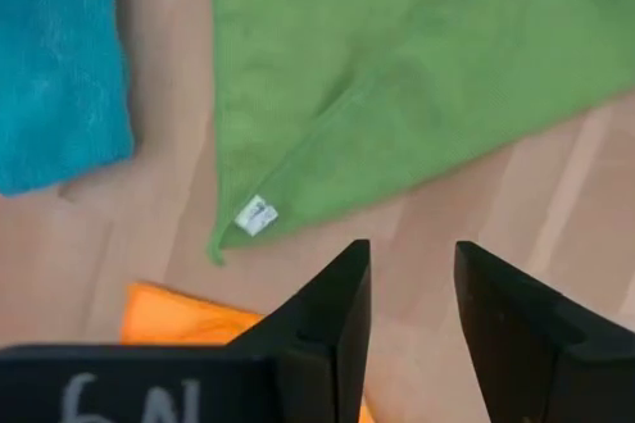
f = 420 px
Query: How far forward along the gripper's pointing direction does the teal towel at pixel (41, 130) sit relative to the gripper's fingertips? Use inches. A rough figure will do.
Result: 6
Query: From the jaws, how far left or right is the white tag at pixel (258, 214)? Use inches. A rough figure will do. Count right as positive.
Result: -3
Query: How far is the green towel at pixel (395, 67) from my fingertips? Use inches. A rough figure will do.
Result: 7
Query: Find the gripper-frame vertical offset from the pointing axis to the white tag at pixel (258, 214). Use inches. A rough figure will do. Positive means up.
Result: -2
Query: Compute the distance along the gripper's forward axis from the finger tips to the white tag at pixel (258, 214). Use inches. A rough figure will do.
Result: 6
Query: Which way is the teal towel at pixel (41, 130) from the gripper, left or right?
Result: left
